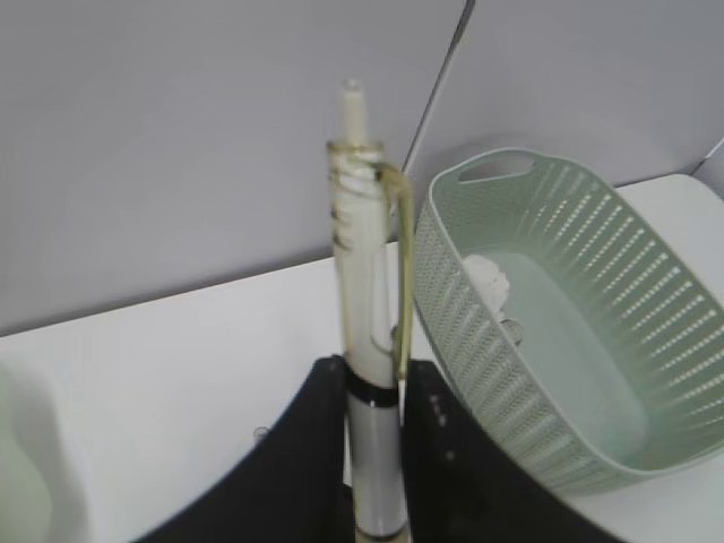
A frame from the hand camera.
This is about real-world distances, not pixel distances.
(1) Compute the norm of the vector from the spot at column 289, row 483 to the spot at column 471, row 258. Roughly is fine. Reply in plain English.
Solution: The actual distance between the spot at column 289, row 483 and the spot at column 471, row 258 is close to 34 cm.
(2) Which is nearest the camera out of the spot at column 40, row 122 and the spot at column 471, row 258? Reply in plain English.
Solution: Of the spot at column 40, row 122 and the spot at column 471, row 258, the one in front from the camera's view is the spot at column 40, row 122.
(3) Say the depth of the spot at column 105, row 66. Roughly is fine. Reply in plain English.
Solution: The depth of the spot at column 105, row 66 is 23 cm.
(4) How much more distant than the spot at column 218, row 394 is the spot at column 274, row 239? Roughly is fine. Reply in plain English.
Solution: How much farther the spot at column 274, row 239 is than the spot at column 218, row 394 from the camera: 6 cm.
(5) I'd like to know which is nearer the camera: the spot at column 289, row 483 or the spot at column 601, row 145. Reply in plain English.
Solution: From the camera's viewpoint, the closer of the spot at column 289, row 483 and the spot at column 601, row 145 is the spot at column 289, row 483.
